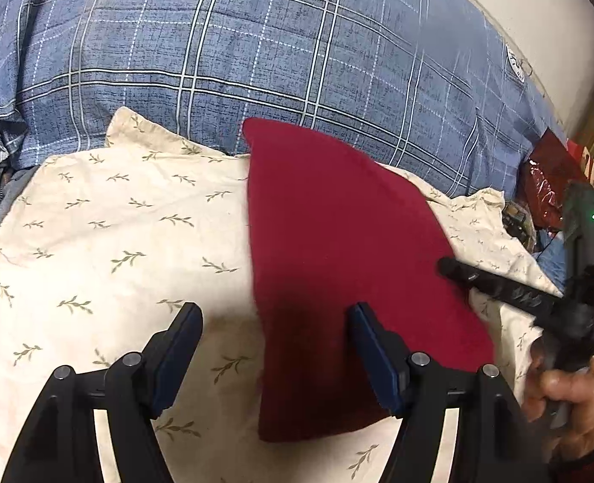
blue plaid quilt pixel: (x=247, y=65)
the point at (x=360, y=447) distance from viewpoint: 11.7 cm
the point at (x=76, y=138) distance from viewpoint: 22.4 cm
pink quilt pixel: not found
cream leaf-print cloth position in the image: (x=119, y=257)
